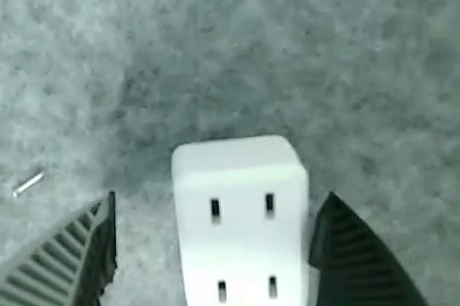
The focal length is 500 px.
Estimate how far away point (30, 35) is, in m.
0.11
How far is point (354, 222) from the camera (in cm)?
10.8
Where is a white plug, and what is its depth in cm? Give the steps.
Position in the image: (241, 190)
Edges: (180, 250), (304, 238)
Size in pixels = √((304 - 180)² + (250 - 238)²) = 125 px
Actual size ≈ 2.7 cm
Distance from the camera = focal length × actual size / size in pixels = 500 × 2.7 / 125 = 10.8 cm
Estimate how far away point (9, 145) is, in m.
0.12
